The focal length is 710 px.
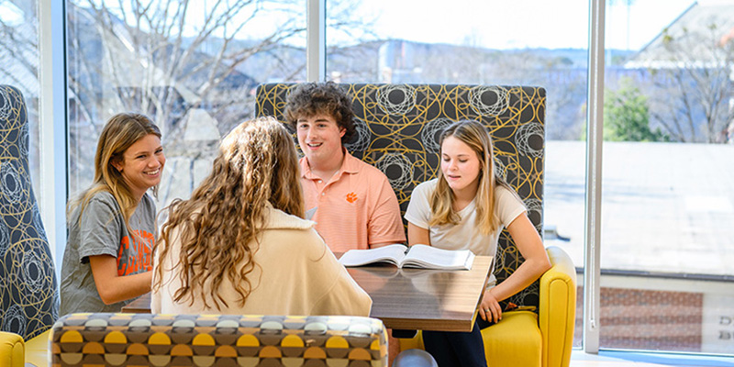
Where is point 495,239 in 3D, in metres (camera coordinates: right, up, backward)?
(0.44, -0.19, -2.42)

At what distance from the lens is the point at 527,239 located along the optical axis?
232cm

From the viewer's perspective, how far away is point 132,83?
3.56 metres

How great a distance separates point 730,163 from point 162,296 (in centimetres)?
267

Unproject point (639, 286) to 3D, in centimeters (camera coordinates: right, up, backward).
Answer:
(126, -48, -327)

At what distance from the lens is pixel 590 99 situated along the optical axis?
3.15m

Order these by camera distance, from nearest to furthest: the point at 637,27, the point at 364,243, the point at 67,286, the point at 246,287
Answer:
the point at 246,287 → the point at 67,286 → the point at 364,243 → the point at 637,27

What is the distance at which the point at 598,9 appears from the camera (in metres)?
3.09

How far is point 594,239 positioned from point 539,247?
98 cm

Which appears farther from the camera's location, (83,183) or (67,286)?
(83,183)

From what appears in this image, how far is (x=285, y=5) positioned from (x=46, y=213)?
1.59 meters

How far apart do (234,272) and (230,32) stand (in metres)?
2.35

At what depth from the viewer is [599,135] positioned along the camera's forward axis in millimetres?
3131

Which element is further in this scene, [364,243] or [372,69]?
[372,69]

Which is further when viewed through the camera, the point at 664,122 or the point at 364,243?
the point at 664,122

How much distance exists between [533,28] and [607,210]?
89cm

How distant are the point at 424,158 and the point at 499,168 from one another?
29 cm

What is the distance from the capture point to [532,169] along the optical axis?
106 inches

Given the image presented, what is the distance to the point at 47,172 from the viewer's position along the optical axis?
11.7 feet

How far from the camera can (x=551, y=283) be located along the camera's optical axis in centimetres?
220

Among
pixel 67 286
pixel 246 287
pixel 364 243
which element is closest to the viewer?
pixel 246 287

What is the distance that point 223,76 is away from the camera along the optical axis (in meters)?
3.48

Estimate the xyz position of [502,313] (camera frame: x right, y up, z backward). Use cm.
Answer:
(48, -46, -250)
